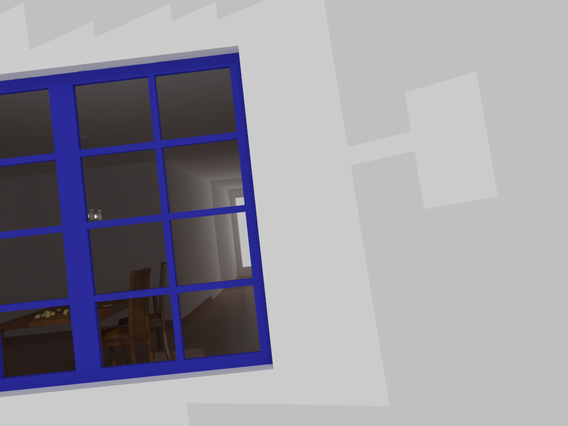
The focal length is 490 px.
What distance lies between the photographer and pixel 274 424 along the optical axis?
2138 millimetres

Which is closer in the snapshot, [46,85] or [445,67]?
[445,67]

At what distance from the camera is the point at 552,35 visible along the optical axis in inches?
84.1

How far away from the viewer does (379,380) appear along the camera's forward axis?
2129 millimetres

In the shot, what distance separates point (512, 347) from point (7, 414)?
223 centimetres

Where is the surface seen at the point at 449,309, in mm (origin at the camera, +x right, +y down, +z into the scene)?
(713, 418, 2126)

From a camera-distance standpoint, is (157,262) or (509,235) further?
(157,262)

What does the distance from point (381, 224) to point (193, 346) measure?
169 inches

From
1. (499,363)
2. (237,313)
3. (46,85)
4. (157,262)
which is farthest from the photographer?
(237,313)

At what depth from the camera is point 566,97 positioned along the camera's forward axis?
2.13m

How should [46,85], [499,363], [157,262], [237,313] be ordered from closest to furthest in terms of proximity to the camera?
[499,363]
[46,85]
[157,262]
[237,313]

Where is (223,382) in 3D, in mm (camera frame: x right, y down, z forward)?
(-265, 740, 2148)

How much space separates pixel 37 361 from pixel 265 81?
17.6ft

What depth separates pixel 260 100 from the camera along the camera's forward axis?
2.17 m

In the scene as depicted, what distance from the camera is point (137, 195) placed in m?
7.43

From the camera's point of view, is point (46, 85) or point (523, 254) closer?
point (523, 254)

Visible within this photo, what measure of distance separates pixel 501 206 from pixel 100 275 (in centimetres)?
654

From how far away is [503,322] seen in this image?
212 cm

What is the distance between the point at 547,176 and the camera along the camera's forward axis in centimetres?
212

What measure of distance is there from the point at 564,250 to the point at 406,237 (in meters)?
0.68

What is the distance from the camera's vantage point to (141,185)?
24.4 feet

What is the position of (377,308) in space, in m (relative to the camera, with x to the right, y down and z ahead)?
(0.41, 0.41, 2.14)

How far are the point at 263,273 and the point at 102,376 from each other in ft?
2.92
